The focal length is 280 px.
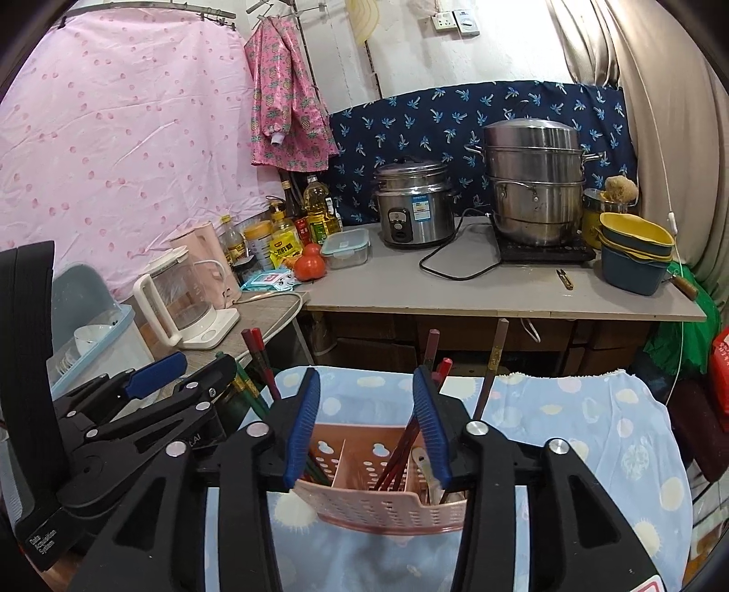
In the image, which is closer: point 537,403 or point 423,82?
point 537,403

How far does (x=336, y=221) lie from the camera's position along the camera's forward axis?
98.8 cm

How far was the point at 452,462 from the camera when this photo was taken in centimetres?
6.6

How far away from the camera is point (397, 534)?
244 millimetres

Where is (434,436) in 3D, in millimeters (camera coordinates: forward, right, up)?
(80, 21, -40)

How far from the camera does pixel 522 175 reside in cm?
54.7

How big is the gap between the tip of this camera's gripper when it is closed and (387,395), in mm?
328

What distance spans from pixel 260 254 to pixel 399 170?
519 millimetres

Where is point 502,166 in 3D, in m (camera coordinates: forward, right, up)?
(0.578, 0.336, 0.346)

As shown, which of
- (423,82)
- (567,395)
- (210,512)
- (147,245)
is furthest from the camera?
(423,82)

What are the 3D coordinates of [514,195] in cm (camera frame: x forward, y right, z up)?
(58.4, 36.1, 27.1)

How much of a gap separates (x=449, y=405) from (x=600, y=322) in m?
0.742

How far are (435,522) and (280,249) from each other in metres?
0.840

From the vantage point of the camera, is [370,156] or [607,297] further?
[370,156]

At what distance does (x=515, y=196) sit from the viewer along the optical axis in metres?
0.585

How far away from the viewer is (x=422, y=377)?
108 millimetres

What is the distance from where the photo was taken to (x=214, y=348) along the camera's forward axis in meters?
0.557

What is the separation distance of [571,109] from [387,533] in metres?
1.216

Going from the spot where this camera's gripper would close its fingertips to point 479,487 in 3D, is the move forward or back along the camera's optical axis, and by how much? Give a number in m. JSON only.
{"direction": "back", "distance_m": 0.075}

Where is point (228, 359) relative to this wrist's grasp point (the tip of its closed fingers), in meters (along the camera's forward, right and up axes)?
(0.033, -0.088, 0.003)

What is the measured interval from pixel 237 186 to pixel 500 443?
1.124 m

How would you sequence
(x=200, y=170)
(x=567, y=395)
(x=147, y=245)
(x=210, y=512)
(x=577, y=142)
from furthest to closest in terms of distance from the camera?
(x=200, y=170)
(x=147, y=245)
(x=577, y=142)
(x=567, y=395)
(x=210, y=512)

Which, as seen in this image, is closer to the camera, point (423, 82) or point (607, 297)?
point (607, 297)

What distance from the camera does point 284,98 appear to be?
0.785m

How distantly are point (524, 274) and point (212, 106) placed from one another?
3.795 ft

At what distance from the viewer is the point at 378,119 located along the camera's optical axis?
90.1cm

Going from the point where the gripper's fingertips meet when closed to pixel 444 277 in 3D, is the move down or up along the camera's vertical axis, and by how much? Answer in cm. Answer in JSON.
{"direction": "up", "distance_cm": 10.8}
